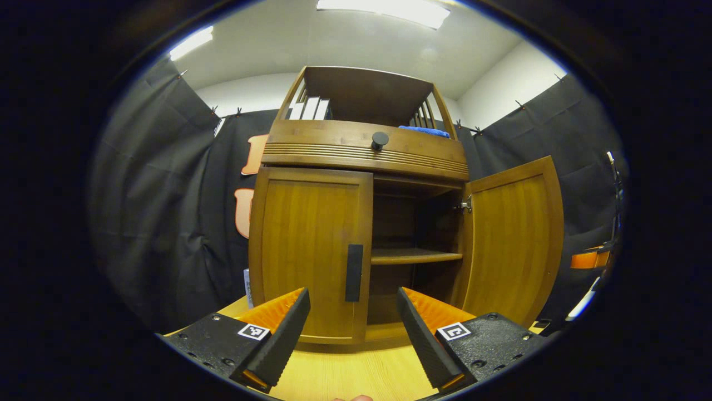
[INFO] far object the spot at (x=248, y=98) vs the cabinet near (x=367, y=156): The spot at (x=248, y=98)
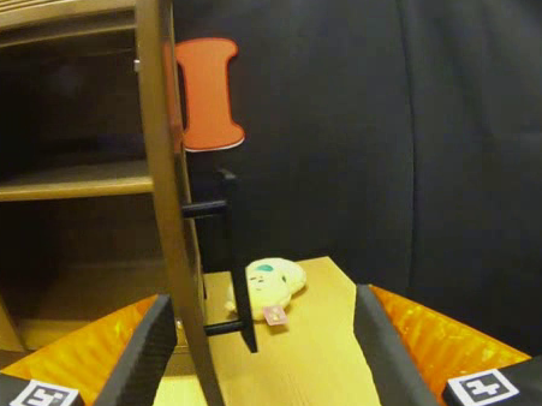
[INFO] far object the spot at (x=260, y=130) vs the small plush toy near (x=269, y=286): The spot at (x=260, y=130)
